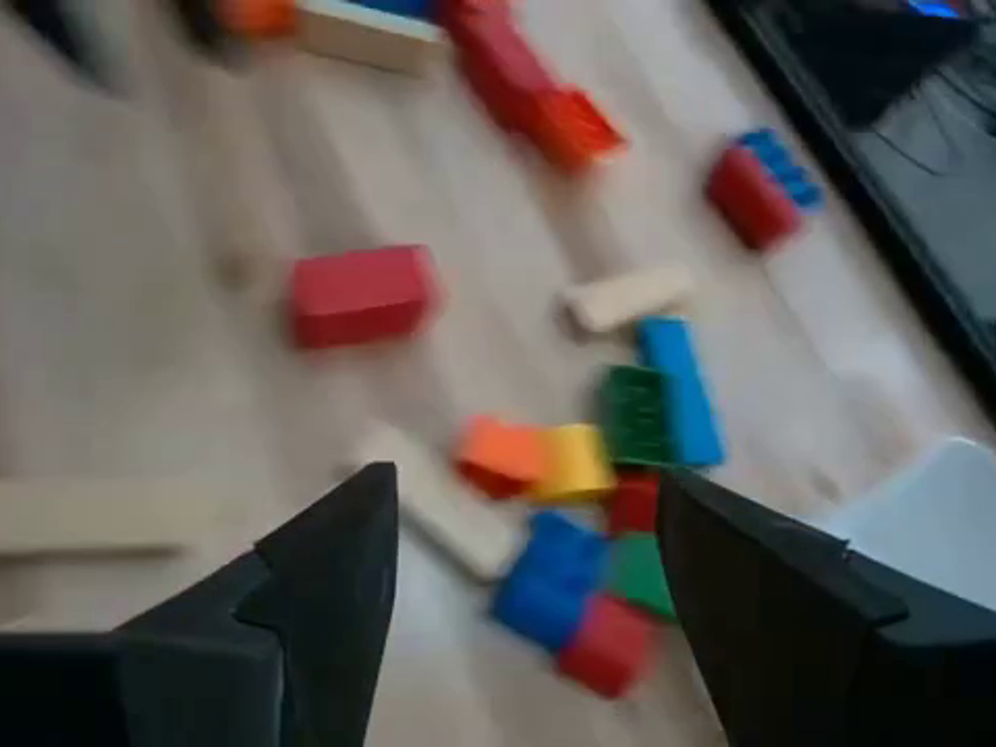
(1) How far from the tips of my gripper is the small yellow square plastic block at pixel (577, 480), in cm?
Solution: 18.0
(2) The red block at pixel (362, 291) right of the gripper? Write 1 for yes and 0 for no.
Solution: 0
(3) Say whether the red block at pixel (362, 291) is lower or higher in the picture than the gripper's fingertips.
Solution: higher
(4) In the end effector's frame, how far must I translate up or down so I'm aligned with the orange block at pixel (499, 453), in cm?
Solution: down 6.7
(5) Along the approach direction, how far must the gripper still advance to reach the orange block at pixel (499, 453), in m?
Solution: 0.145
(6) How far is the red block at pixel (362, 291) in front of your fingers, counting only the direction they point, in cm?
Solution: 18.2
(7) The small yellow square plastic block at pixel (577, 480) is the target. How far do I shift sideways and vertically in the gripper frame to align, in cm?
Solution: right 3.5, then down 8.5
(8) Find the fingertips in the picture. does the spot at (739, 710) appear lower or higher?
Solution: lower
